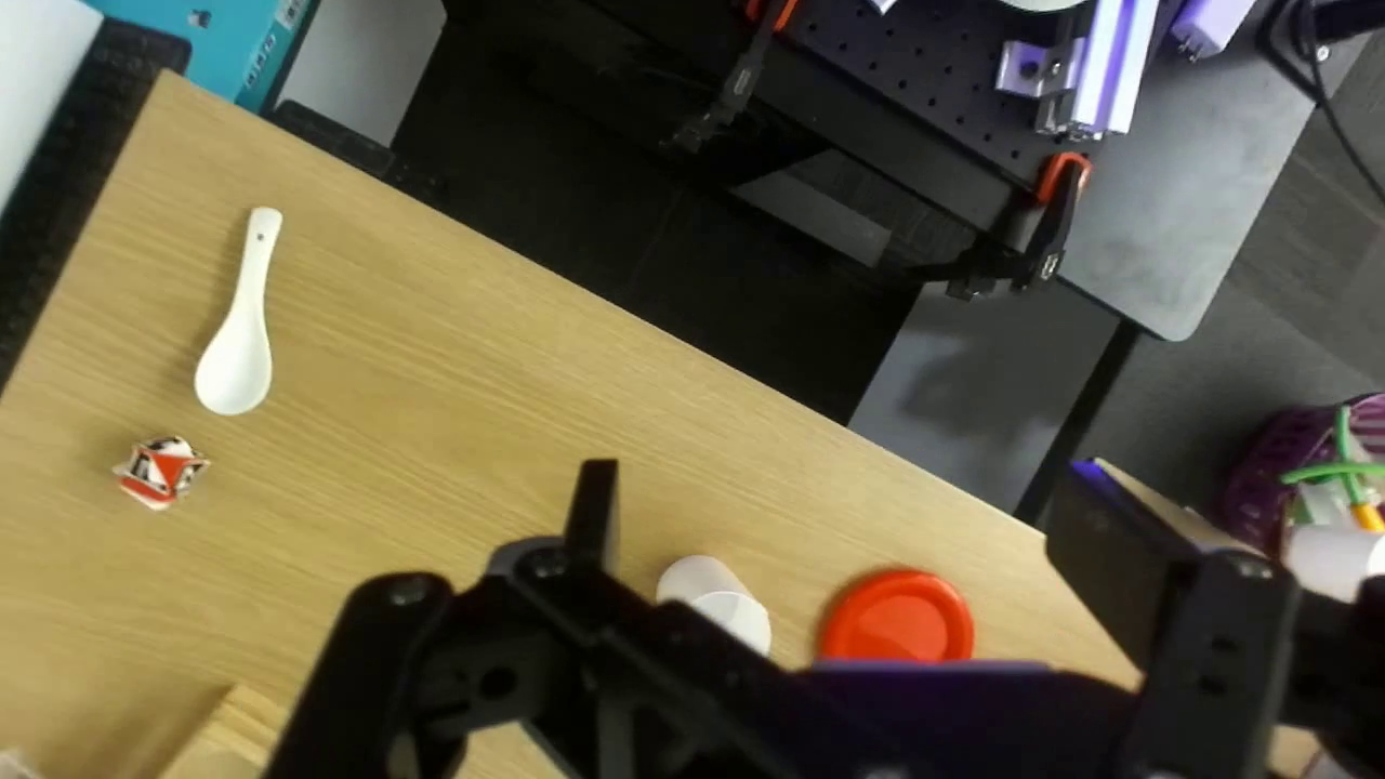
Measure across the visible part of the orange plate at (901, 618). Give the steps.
Real size ≈ 12.5 cm
Opposite edges: (829, 616), (970, 616)
Size in pixels = 970 − 829 = 141 px
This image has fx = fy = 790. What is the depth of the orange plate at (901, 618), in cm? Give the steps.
Distance = focal length × real size / size in pixels = 790 × 12.5 / 141 = 70.0 cm
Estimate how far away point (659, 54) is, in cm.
56.4
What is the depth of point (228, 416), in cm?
54.4
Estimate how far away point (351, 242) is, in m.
0.55
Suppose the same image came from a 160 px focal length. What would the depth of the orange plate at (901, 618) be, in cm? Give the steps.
Distance = focal length × real size / size in pixels = 160 × 12.5 / 141 = 14.2 cm
